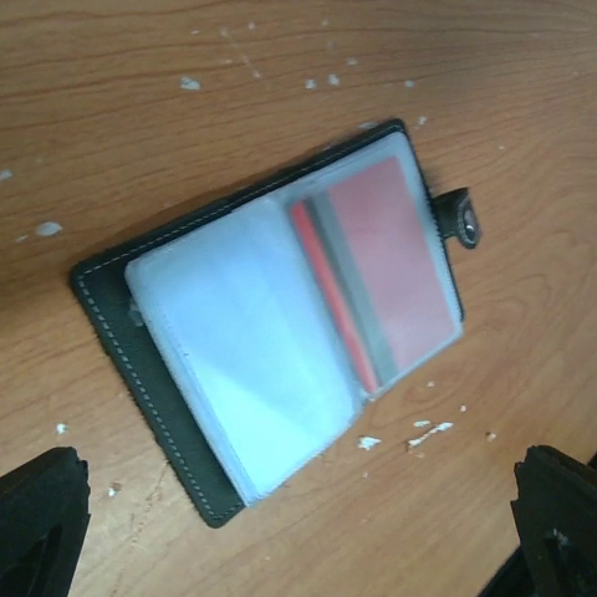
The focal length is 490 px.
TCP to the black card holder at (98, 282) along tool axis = 0.064 metres.
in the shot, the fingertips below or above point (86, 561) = Above.
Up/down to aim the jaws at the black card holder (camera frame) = Up.
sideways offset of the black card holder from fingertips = Left: 0.061 metres.
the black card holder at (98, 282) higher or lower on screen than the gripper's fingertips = Higher.
